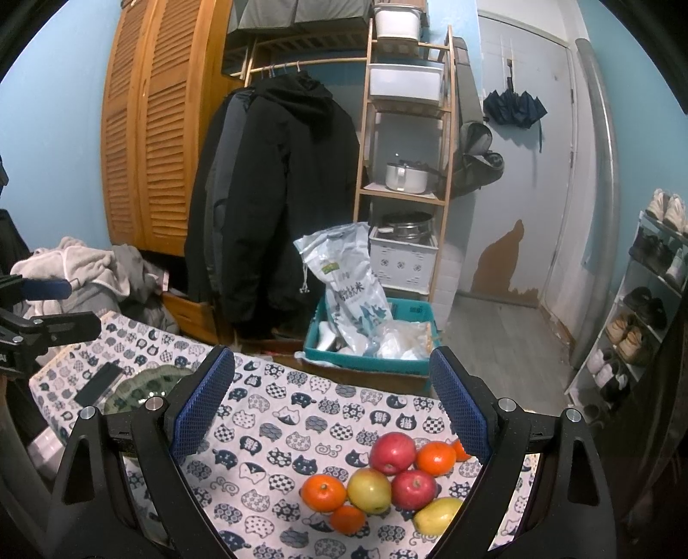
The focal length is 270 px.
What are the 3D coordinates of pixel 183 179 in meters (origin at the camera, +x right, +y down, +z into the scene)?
(-0.512, -0.340, 0.767)

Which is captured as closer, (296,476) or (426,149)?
(296,476)

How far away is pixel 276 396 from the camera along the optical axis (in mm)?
464

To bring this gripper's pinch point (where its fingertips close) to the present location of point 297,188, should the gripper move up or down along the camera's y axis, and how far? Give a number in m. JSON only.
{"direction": "up", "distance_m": 0.279}

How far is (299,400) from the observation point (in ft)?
1.532

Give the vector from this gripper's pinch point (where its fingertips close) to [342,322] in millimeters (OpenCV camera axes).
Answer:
(26, 81, 575)

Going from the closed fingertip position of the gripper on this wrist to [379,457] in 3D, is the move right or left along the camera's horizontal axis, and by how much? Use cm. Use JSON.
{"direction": "right", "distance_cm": 6.9}

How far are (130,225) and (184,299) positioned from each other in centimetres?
44.5

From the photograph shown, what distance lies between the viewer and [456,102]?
66.9 centimetres

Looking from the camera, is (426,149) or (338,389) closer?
(338,389)

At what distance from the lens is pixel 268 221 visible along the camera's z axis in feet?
2.235

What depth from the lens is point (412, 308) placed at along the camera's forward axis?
0.821 m

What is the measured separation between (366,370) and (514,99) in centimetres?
155.5

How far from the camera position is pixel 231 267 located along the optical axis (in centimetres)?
69.9

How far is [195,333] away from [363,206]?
90.8cm

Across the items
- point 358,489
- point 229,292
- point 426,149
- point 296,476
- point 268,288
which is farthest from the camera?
point 426,149

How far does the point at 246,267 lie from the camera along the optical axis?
713 millimetres

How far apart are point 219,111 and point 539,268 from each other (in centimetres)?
195.6

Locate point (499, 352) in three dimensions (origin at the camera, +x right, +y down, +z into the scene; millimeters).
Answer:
(842, 374, 1111)

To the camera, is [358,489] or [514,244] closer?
[358,489]

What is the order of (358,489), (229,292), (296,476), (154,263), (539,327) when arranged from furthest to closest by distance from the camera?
(539,327) → (154,263) → (229,292) → (296,476) → (358,489)

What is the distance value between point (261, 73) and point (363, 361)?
105.4 centimetres

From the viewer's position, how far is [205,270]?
0.787 metres

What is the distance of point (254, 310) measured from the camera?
79.0cm

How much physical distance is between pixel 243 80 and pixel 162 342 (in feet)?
3.165

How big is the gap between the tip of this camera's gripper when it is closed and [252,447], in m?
0.360

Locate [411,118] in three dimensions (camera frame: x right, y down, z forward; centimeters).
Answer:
(32.0, -64.8, 90.0)
